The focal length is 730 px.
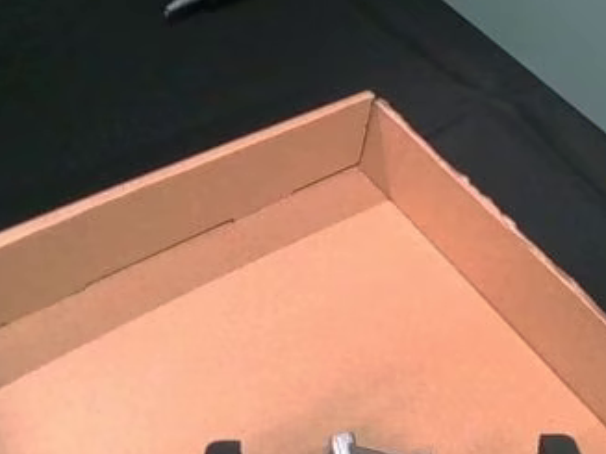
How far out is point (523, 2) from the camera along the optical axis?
0.715 metres

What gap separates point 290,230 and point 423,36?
16.3cm

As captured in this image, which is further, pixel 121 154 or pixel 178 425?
pixel 121 154

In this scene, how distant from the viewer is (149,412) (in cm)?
24.4

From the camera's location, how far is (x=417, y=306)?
0.934 feet

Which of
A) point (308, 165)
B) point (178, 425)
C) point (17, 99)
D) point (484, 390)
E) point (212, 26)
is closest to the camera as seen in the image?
point (178, 425)

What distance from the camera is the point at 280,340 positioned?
0.877 ft

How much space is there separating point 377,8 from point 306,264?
18.8cm

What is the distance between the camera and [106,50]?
1.171 feet

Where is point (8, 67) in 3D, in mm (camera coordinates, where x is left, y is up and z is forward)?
(135, 74, 340)

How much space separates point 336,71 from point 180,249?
0.453 ft

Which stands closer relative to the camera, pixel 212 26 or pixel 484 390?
pixel 484 390

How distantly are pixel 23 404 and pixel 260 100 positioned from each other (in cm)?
17.5

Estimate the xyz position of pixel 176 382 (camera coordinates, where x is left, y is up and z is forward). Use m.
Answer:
(0.043, -0.053, 0.252)

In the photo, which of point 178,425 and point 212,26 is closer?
point 178,425

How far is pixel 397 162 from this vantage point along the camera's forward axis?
11.92 inches

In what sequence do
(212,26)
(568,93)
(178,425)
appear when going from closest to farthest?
(178,425)
(212,26)
(568,93)

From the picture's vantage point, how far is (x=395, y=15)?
40.8 cm

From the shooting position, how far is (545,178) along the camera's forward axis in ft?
1.116

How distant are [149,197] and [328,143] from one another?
81mm

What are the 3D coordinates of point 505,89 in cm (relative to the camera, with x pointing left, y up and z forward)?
(-10.6, 7.2, 37.7)

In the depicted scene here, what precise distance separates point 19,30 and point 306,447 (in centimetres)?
24.5

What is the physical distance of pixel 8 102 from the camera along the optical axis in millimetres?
326
